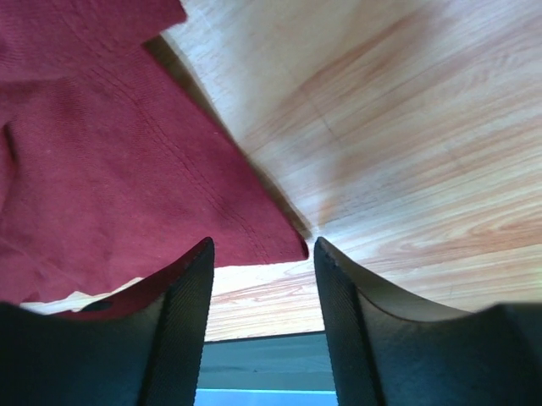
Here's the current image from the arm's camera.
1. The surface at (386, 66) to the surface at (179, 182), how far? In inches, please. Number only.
3.6
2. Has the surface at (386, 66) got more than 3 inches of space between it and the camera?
yes
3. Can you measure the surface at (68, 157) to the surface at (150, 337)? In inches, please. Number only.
4.1
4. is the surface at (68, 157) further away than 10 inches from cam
no
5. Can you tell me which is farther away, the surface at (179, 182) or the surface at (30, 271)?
surface at (30, 271)
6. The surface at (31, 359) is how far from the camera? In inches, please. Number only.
1.6
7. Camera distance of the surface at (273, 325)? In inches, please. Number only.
9.5
